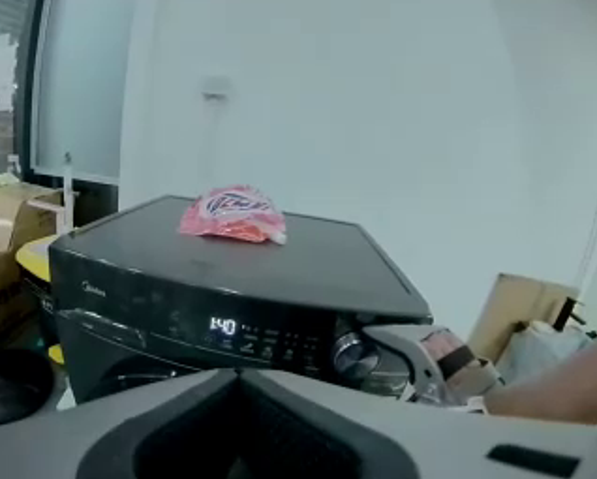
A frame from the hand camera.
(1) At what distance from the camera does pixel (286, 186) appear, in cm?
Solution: 107.1 cm
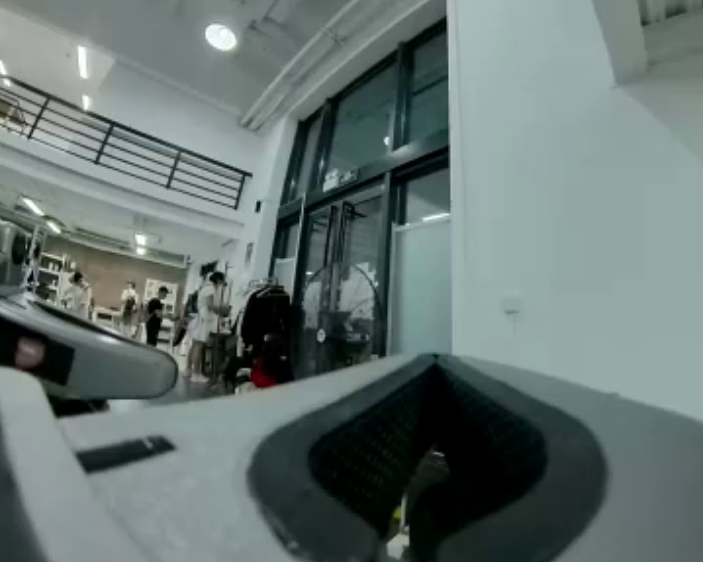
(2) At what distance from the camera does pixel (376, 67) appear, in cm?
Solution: 352.4 cm
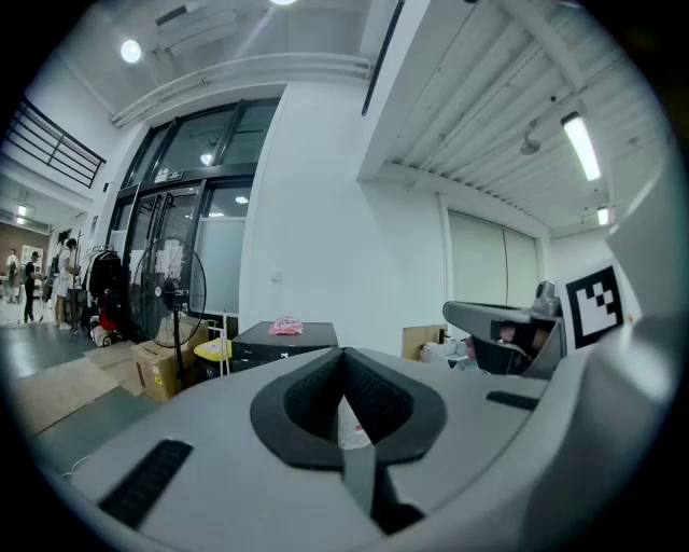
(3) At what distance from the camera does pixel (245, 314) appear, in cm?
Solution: 144.7 cm
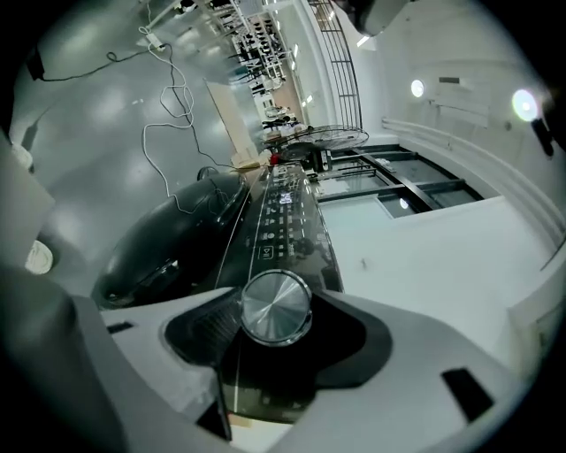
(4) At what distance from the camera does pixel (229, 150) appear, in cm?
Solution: 182.3 cm
